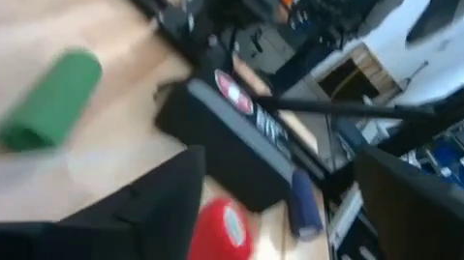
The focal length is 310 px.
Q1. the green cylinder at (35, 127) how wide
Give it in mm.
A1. ~41 millimetres.

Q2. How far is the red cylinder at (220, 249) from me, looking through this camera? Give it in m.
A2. ~0.194 metres.

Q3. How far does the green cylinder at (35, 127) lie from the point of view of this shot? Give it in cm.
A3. ~20.5 centimetres.

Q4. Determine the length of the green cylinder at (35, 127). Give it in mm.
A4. ~102 millimetres.

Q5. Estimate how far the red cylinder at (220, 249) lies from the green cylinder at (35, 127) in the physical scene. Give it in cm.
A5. ~14.5 centimetres.

